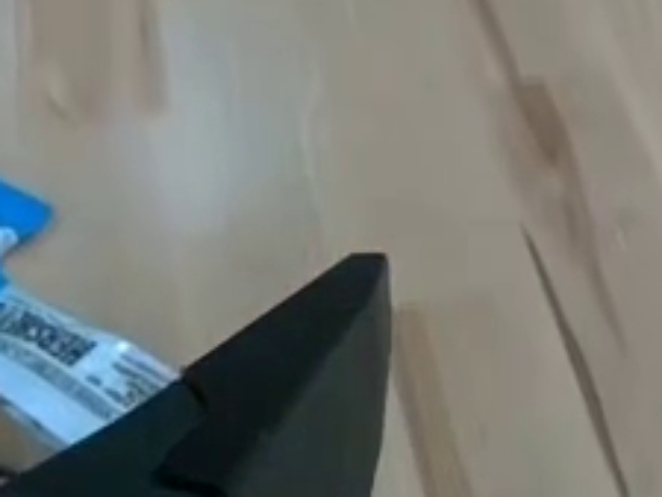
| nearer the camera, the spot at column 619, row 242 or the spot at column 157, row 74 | the spot at column 619, row 242 |
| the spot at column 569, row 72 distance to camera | 11 inches |
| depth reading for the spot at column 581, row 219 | 10 inches |
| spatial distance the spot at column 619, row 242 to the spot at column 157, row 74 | 6 inches |
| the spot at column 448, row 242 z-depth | 10 inches |
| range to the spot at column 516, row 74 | 11 inches |
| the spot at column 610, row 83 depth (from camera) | 11 inches |
